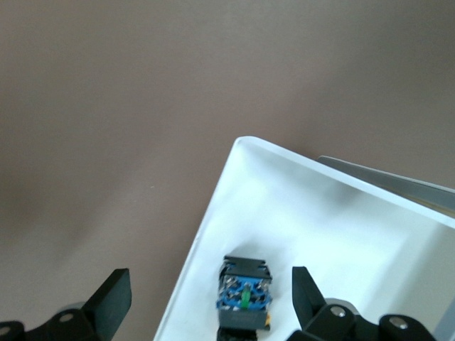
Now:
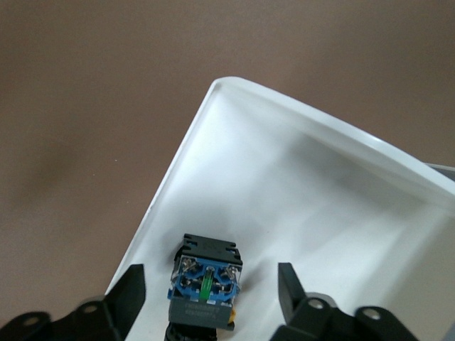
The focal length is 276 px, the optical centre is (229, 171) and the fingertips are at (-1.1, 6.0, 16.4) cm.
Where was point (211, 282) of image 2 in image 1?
[249, 294]
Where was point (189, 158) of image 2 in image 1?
[223, 199]
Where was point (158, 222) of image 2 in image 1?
[203, 250]
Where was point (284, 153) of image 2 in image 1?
[296, 190]
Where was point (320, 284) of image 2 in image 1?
[338, 289]
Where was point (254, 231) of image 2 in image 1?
[279, 250]
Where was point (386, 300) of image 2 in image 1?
[398, 298]
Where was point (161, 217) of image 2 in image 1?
[205, 245]
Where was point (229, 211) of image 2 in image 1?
[257, 236]
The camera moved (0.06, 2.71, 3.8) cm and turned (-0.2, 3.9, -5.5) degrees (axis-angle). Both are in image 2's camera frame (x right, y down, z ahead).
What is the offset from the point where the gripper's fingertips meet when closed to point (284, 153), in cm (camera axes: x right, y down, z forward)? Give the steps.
Match in image 1: (296, 190)
Lens distortion: small
Corrected for the turn = (296, 190) rotated by (0.2, -3.9, 5.5) degrees = (274, 194)
Parallax in y = 194 - 153 = 41 px
Pixels from centre = 194 - 171 = 23 px
Depth = (focal length * move down - pixels from centre * move ahead) / parallax = (276 * 2.71 - 23 * 3.8) / 41 = (747.96 - 87.4) / 41 = 660.56 / 41 = 16.1 cm
Right of the camera = (x - centre x) * depth / focal length = (284 - 229) * 16.1 / 276 = 3.2 cm
Down from the camera = (y - centre y) * depth / focal length = (153 - 171) * 16.1 / 276 = -1.1 cm
Offset = (right, down, depth) - fingertips = (3.2, -1.1, 16.1) - (-1.1, 6.0, 16.4) = (4.3, -7.1, -0.3) cm
Is that point where the fingertips would close? no
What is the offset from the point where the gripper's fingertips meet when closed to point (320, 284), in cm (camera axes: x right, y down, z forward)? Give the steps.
Match in image 1: (338, 289)
Lens distortion: small
Corrected for the turn = (338, 289) rotated by (0.2, -3.9, 5.5) degrees = (305, 294)
Parallax in x = 305 - 320 = -15 px
Pixels from centre = 305 - 229 = 76 px
Depth = (focal length * move right - pixels from centre * move ahead) / parallax = (276 * 0.06 - 76 * 3.8) / (-15) = (16.56 - 288.8) / (-15) = -272.24 / (-15) = 18.1 cm
Right of the camera: about 6.1 cm
Down from the camera: about 7.5 cm
Offset = (right, down, depth) - fingertips = (6.1, 7.5, 18.1) - (-1.1, 6.0, 16.4) = (7.2, 1.5, 1.7) cm
Is that point where the fingertips would close? no
